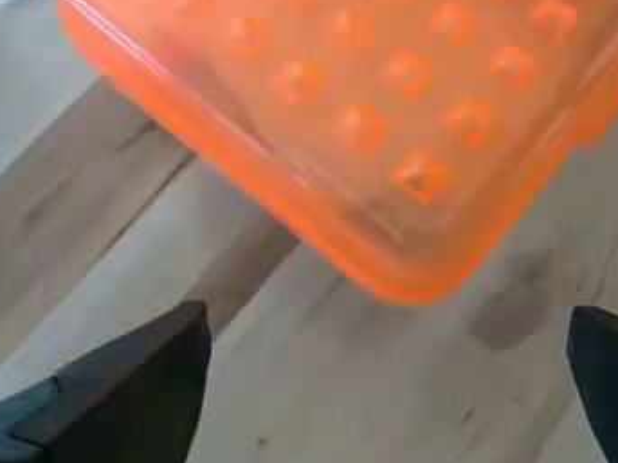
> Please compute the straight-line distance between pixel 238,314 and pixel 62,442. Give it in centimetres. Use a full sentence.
A string stretched from pixel 238,314 to pixel 62,442 would measure 12.5 centimetres.
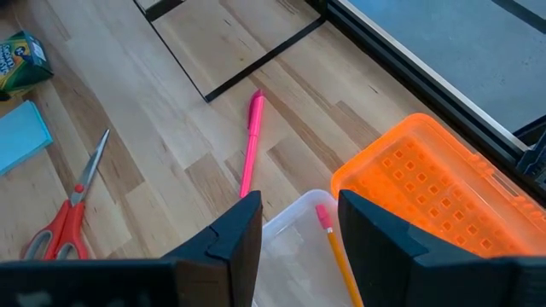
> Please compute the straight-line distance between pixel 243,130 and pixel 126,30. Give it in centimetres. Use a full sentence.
A string stretched from pixel 243,130 to pixel 126,30 would measure 25.8 centimetres.
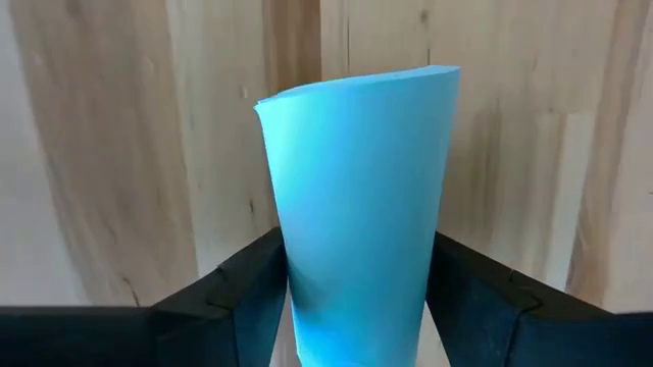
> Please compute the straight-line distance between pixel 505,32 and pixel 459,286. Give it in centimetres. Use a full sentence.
A string stretched from pixel 505,32 to pixel 459,286 would measure 7.7 centimetres.
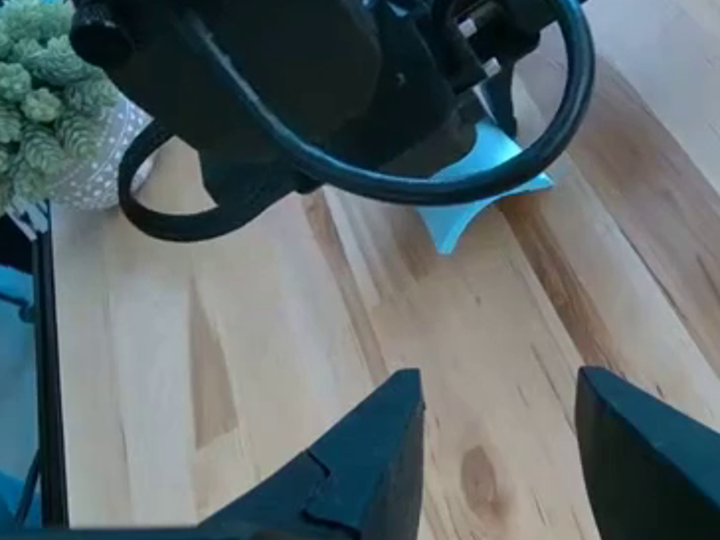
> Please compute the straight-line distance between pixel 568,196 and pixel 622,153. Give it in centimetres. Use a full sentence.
A string stretched from pixel 568,196 to pixel 622,153 would measure 3.2 centimetres.
